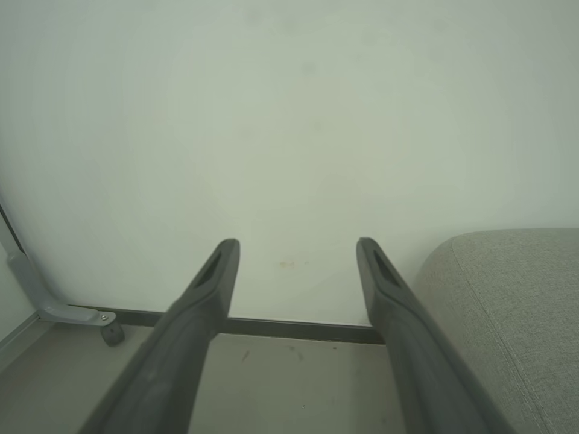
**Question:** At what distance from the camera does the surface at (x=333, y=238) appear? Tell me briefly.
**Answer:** The depth is 22.0 inches.

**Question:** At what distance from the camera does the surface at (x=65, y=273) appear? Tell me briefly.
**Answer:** The depth is 29.5 inches.

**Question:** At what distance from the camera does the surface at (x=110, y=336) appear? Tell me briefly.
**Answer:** The depth is 27.7 inches.

